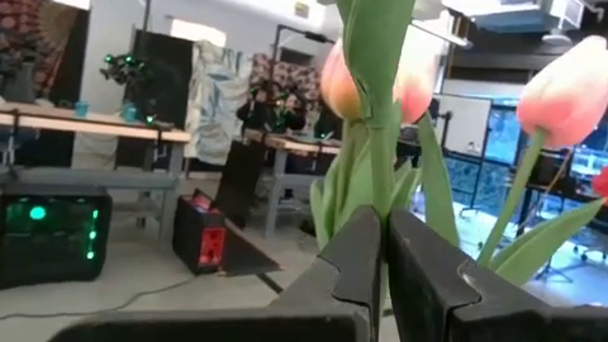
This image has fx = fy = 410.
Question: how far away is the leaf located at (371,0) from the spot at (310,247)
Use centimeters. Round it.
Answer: 342 centimeters

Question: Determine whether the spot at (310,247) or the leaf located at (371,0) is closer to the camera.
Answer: The leaf located at (371,0)

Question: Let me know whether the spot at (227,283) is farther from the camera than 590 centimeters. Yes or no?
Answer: No

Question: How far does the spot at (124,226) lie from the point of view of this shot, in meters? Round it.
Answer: 3.19 meters

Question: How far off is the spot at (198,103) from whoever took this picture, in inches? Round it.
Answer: 204 inches

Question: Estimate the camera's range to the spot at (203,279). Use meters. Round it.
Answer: 2.55 meters

